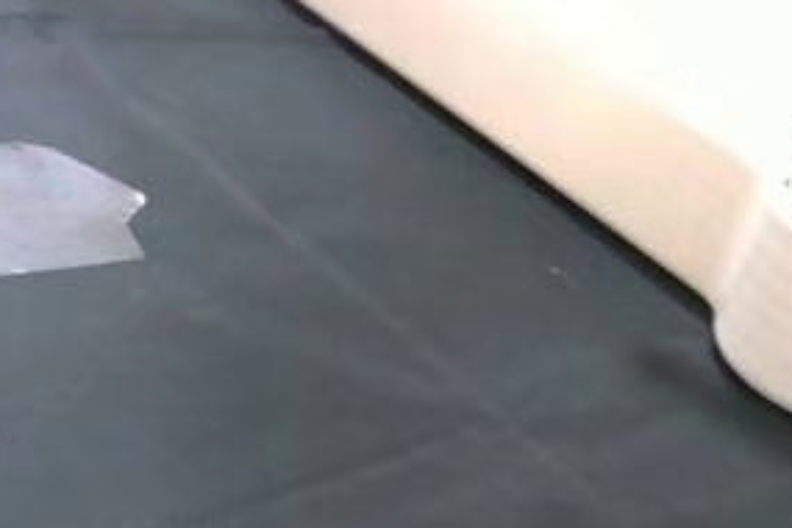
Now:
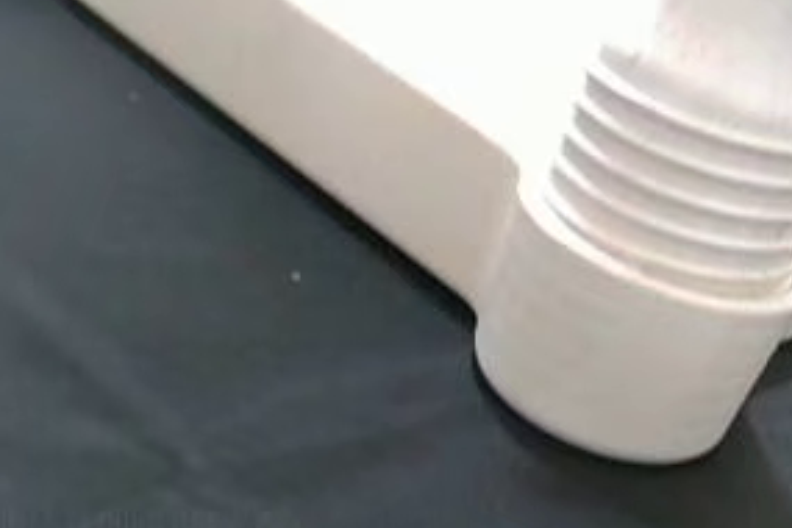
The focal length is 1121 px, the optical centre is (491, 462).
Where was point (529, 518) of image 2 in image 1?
[772, 477]
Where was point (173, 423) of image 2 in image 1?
[471, 384]
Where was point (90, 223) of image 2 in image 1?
[382, 222]
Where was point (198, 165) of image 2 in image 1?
[462, 176]
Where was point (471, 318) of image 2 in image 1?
[711, 315]
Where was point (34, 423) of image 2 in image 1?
[364, 378]
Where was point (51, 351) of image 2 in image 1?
[368, 323]
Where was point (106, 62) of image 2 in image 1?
[376, 89]
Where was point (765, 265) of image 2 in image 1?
out of view
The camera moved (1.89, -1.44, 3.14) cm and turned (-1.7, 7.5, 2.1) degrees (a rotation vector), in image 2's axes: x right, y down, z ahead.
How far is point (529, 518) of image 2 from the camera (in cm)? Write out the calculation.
Same point in image 1: (772, 477)
Lens distortion: small
With the camera's turn undone = (772, 477) rotated by (1.7, -7.5, -2.1) degrees = (620, 436)
Shift in x = 620 − 529 = 91 px
Pixels from centre = 620 − 491 = 129 px
Depth = (focal length × move right − pixels from centre × move ahead) / shift = (1121 × 1.89 − 129 × 3.14) / 91 = (2118.69 − 405.06) / 91 = 1713.63 / 91 = 18.8 cm
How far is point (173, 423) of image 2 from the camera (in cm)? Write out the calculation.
Same point in image 1: (471, 384)
Lens distortion: small
With the camera's turn undone = (471, 384) rotated by (1.7, -7.5, -2.1) degrees = (319, 353)
Shift in x = 319 − 173 = 146 px
Pixels from centre = 319 − 491 = -172 px
Depth = (focal length × move right − pixels from centre × move ahead) / shift = (1121 × 1.89 − (-172) × 3.14) / 146 = (2118.69 − (-540.08)) / 146 = 2658.77 / 146 = 18.2 cm
